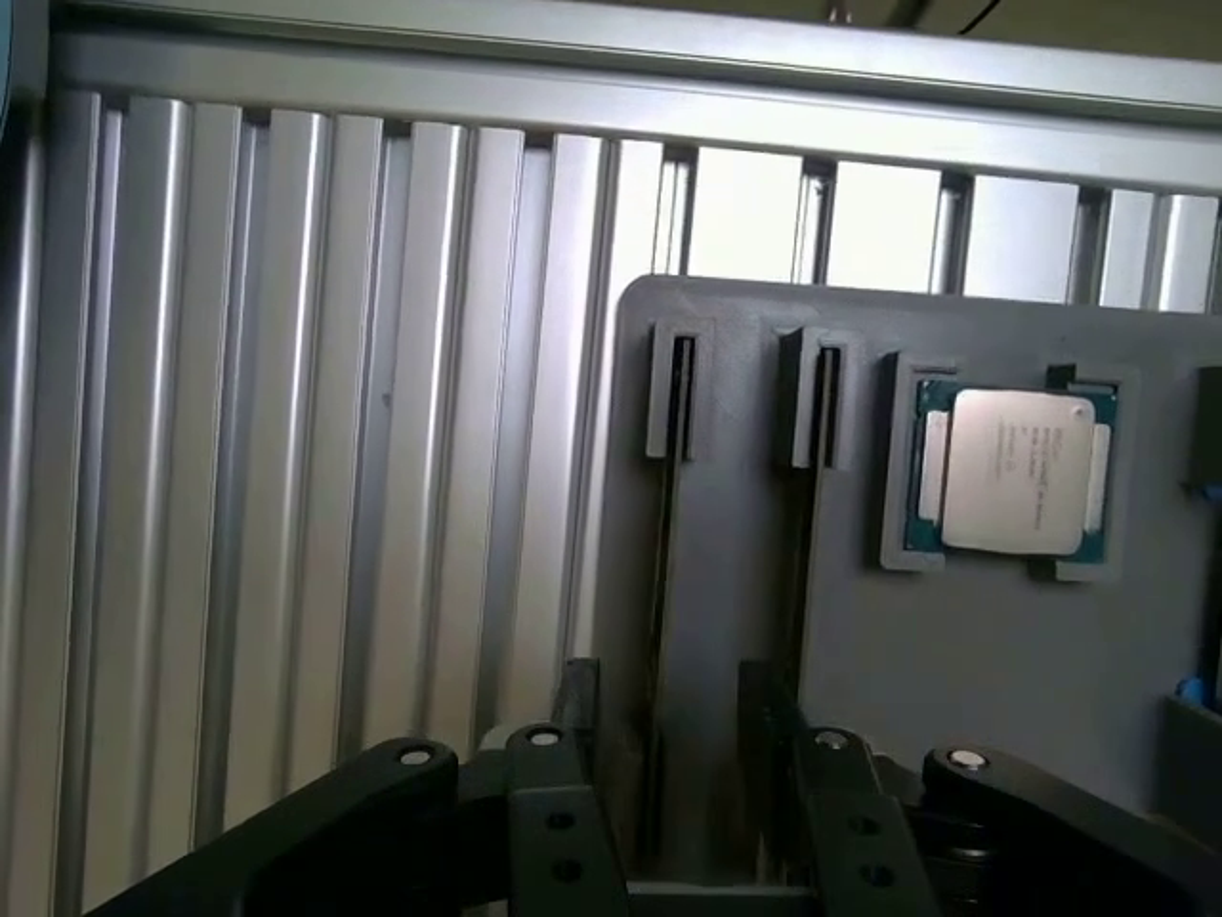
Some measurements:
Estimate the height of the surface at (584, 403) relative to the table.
0 mm
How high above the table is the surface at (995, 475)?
20 mm
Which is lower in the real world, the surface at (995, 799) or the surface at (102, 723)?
the surface at (102, 723)
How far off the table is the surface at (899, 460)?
17 mm
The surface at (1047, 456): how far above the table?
20 mm
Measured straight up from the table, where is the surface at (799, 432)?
26 mm
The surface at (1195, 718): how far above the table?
18 mm
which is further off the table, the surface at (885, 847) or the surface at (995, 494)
the surface at (885, 847)
